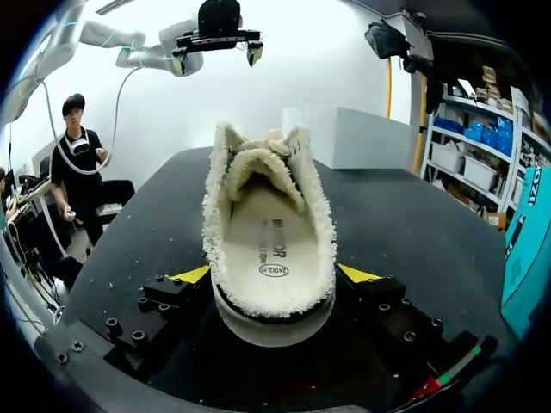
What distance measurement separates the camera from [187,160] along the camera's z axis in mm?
456

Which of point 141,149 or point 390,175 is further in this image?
point 141,149

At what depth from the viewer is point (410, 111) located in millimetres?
1415

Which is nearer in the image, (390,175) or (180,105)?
(390,175)

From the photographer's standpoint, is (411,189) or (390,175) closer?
(411,189)

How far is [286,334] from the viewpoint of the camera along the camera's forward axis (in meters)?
0.071

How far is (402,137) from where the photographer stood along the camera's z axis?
398mm

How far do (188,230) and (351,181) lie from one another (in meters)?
0.286

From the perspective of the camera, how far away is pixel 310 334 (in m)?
0.078

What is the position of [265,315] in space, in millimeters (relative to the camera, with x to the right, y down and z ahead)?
(-5, 48, 69)

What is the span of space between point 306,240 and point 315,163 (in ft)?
1.095

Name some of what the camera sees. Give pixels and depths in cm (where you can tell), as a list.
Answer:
- tongue (258, 167)
- pale insole (273, 242): 13.0 cm

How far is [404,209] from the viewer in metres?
0.231

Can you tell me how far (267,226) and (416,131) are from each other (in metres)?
2.314

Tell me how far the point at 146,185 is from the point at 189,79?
120.6 cm

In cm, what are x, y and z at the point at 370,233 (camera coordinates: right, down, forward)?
(10.4, 3.2, 18.0)

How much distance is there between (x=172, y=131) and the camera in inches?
46.24

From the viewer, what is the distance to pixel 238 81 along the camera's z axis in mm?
1131
